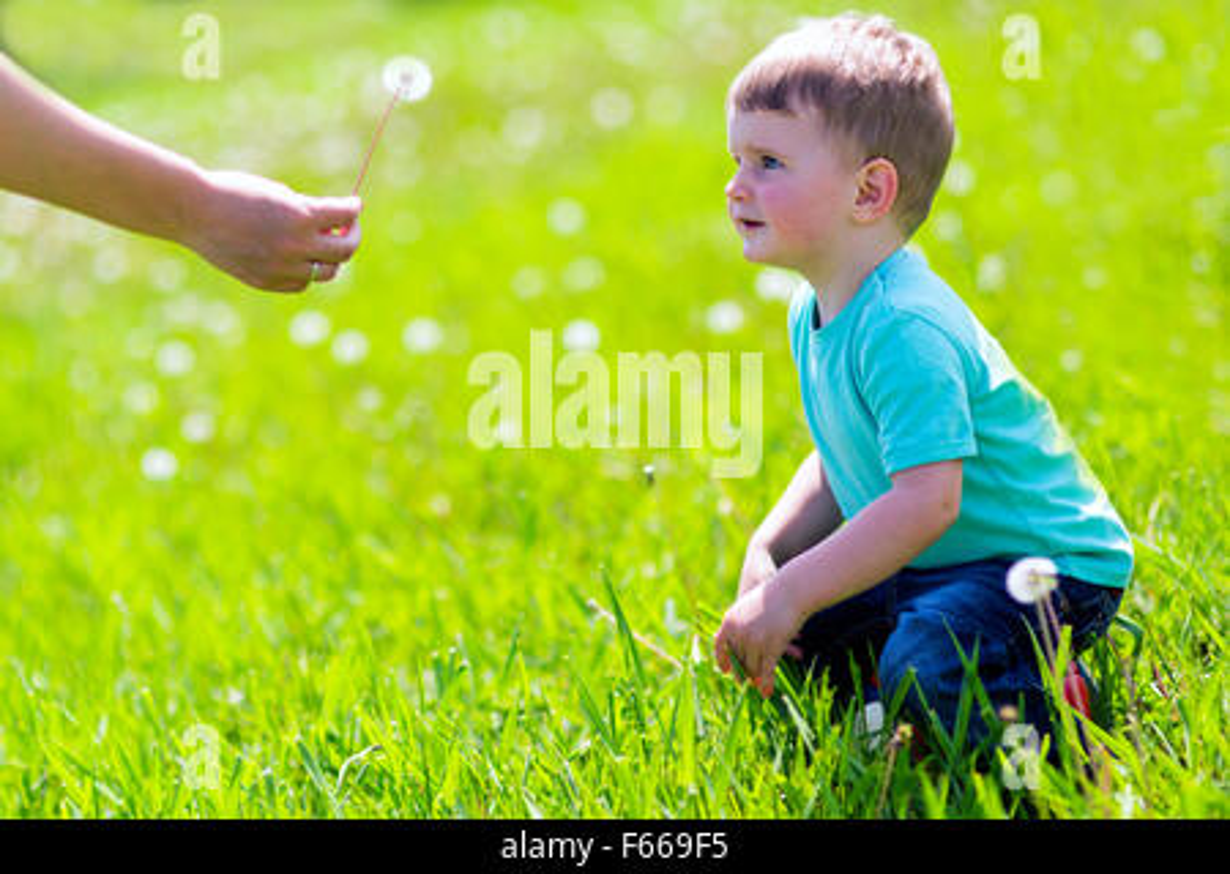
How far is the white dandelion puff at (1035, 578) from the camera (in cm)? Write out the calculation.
Edges: (1005, 581), (1057, 581)
Actual size ~ 6.4 cm
Apparent size = 1057 - 1005 = 52 px
Focal length ~ 2680 px
Distance from the camera = focal length * actual size / apparent size = 2680 * 6.4 / 52 = 329.8 cm
